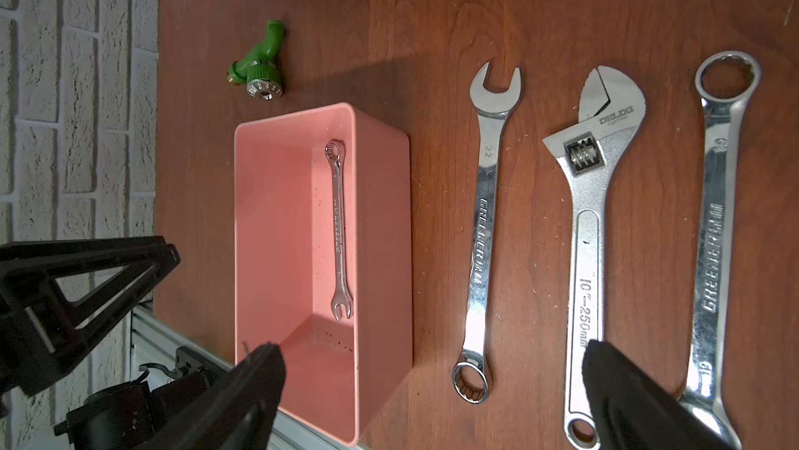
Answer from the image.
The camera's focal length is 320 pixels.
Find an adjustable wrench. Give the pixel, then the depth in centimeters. (x=588, y=208), 21.3 centimeters
